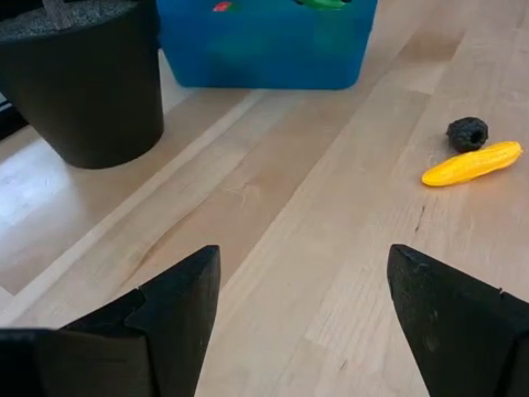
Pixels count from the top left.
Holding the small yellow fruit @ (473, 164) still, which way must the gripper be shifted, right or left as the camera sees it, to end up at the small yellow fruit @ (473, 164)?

Right

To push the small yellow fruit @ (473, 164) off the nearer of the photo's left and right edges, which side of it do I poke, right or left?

Left

